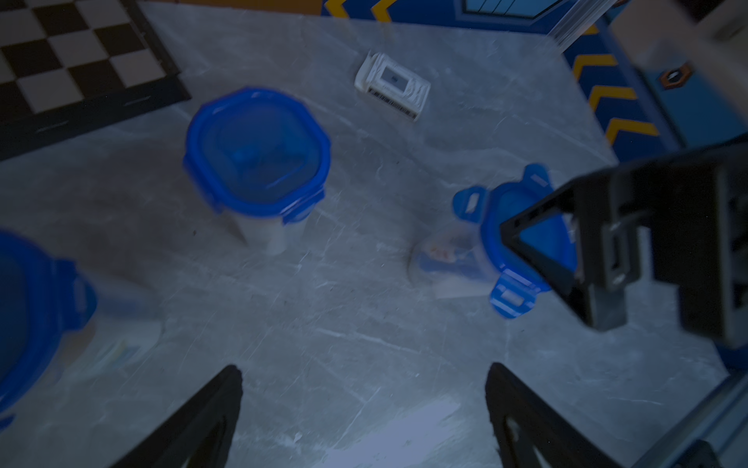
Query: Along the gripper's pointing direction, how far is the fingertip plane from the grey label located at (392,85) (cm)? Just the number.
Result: 37.5
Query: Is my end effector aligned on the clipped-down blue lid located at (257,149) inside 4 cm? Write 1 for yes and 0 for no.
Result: 0
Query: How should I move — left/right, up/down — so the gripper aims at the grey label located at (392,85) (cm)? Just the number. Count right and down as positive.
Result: [+4.0, -9.2]
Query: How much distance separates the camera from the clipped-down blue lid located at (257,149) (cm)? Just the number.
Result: 16.5
